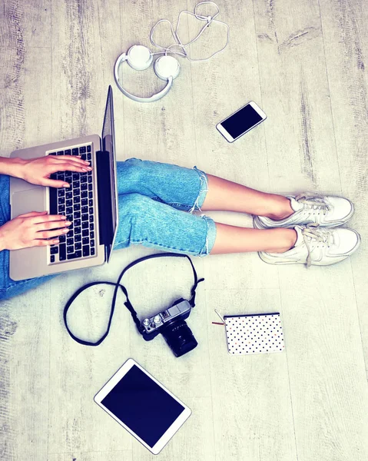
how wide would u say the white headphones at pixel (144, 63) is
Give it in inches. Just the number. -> 7.3
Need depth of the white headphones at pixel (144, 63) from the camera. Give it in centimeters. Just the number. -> 202.4
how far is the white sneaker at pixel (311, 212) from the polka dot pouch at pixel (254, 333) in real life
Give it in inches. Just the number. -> 14.5
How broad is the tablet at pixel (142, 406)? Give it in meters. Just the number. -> 0.147
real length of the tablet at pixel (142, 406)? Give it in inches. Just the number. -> 8.5
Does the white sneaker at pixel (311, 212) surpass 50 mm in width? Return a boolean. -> true
